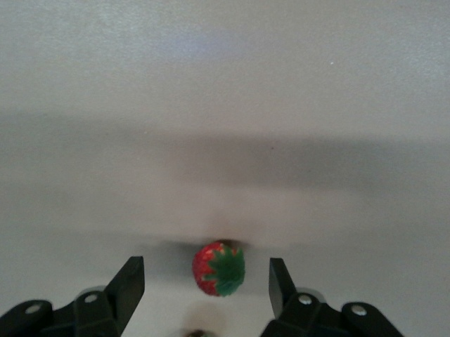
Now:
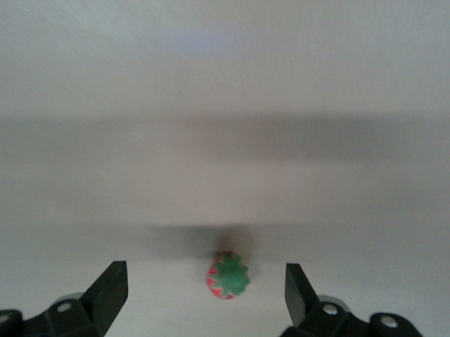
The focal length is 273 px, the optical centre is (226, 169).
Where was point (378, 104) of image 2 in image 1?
[366, 199]
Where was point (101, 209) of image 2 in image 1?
[66, 279]
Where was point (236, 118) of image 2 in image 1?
[216, 201]
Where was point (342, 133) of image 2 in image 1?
[327, 224]
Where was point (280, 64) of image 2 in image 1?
[266, 152]
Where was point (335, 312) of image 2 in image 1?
on the gripper
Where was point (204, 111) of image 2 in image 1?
[183, 192]
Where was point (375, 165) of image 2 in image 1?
[361, 258]
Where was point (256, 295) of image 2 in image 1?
out of view
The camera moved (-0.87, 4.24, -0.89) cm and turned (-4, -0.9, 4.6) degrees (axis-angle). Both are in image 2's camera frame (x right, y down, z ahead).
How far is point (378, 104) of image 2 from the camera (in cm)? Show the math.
In image 1: (366, 199)
Lens distortion: small
Without the rotation = (366, 199) rotated by (4, 0.9, -4.6) degrees = (372, 168)
Disparity in y = 168 − 104 = 64 px
Pixels from centre = 168 − 169 = -1 px
Depth = (focal length × move down − pixels from centre × move ahead) ÷ disparity = (273 × 4.24 − (-1) × (-0.89)) ÷ 64 = (1157.52 − 0.89) ÷ 64 = 1156.63 ÷ 64 = 18.1 cm
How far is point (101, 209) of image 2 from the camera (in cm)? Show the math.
In image 1: (66, 279)
Lens distortion: small
Without the rotation = (66, 279) rotated by (4, 0.9, -4.6) degrees = (84, 268)
Disparity in y = 268 − 209 = 59 px
Pixels from centre = 268 − 169 = 99 px
Depth = (focal length × move down − pixels from centre × move ahead) ÷ disparity = (273 × 4.24 − 99 × (-0.89)) ÷ 59 = (1157.52 − (-88.11)) ÷ 59 = 1245.63 ÷ 59 = 21.1 cm
